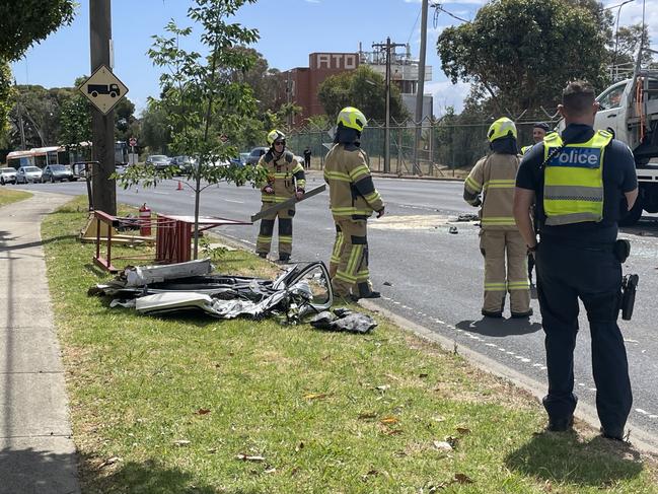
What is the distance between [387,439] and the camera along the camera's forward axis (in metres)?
4.70

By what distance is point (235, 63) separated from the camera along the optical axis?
9.11m

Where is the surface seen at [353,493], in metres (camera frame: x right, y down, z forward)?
(0.11, 1.14, 3.99)

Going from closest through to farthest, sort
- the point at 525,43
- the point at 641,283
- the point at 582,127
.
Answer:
1. the point at 582,127
2. the point at 641,283
3. the point at 525,43

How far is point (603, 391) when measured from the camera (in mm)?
4828

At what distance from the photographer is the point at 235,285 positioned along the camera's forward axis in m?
8.62

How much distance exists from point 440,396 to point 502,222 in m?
3.30

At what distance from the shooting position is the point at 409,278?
1108cm

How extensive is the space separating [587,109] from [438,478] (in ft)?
7.36

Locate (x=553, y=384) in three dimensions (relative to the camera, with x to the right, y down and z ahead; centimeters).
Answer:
(129, 79, 495)

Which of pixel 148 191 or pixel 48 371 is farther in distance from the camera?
pixel 148 191

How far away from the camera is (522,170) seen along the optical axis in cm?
504

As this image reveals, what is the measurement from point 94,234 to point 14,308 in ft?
19.1

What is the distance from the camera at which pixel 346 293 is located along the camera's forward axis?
931cm

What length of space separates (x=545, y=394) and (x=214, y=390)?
2.30 meters

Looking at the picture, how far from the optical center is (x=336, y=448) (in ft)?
14.8

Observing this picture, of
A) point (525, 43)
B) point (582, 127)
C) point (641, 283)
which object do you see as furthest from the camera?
point (525, 43)

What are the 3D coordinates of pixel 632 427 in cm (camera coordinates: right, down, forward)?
(189, 113, 536)

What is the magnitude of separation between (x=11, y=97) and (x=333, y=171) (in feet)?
54.3

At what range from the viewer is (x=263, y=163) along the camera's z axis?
12141 millimetres

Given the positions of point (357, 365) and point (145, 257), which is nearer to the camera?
point (357, 365)

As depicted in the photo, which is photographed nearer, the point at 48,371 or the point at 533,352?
the point at 48,371

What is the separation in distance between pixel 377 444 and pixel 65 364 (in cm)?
281
